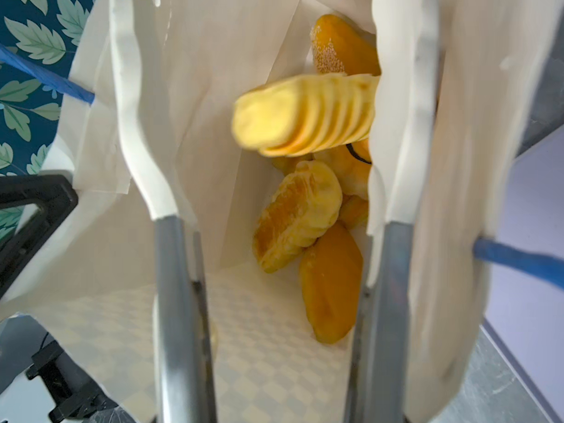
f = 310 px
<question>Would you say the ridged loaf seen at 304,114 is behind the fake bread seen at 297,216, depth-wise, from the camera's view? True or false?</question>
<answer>false</answer>
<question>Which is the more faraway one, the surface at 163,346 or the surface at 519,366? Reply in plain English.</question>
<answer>The surface at 519,366 is further.</answer>
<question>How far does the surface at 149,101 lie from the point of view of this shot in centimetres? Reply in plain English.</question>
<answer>That's 7.9 centimetres.</answer>
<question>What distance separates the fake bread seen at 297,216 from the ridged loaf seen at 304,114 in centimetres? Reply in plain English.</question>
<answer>roughly 11.4 centimetres</answer>
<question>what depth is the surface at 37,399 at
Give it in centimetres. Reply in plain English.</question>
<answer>Looks like 28.0 centimetres.</answer>
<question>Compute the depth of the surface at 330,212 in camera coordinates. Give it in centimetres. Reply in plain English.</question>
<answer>Approximately 27.5 centimetres.</answer>
